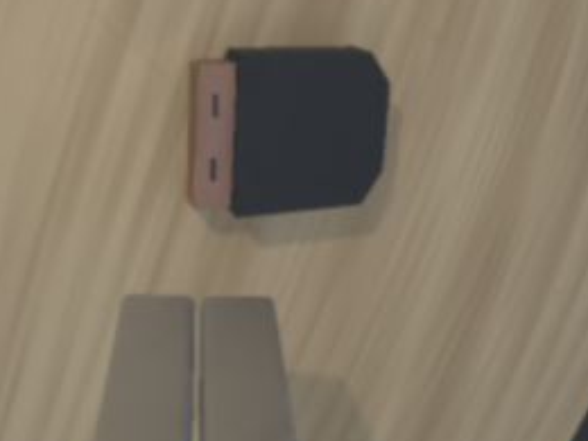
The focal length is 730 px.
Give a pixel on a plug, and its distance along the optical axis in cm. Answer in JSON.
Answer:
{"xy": [286, 130], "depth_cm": 15.3}

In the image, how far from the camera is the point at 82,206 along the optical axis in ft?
0.501

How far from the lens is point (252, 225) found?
0.562 ft

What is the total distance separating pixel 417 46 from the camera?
17.2 cm

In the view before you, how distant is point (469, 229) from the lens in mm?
200
